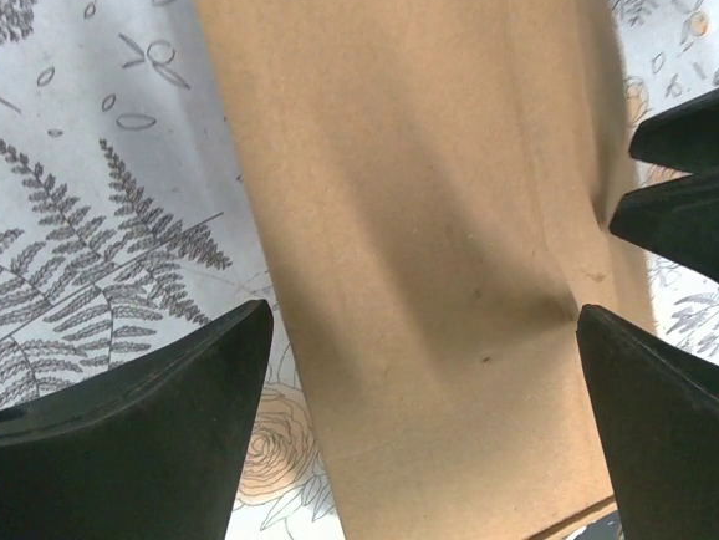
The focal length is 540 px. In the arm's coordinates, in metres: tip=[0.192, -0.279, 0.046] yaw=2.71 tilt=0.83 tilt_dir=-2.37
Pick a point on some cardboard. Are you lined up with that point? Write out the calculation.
Cardboard: at (416, 60)
Where the gripper would land if lowered straight down: (427, 314)
Gap right in the image ≈ -0.010 m
Gap up in the image ≈ 0.064 m
Image right, in the arm's axes = (cos(yaw), sin(yaw)) = (cos(2.71), sin(2.71)) = (-0.908, 0.418)
Image up, in the arm's axes = (-sin(yaw), cos(yaw)) = (-0.418, -0.908)
Move = gap right * image right + gap up * image up = -0.010 * (-0.908, 0.418) + 0.064 * (-0.418, -0.908) = (-0.018, -0.062) m
New position = tip + move = (0.192, -0.279) + (-0.018, -0.062) = (0.174, -0.341) m
Length of the move = sqrt((-0.018)^2 + (-0.062)^2) = 0.065 m
Lined up (within 0.02 m)? 0.065 >= 0.02, so no
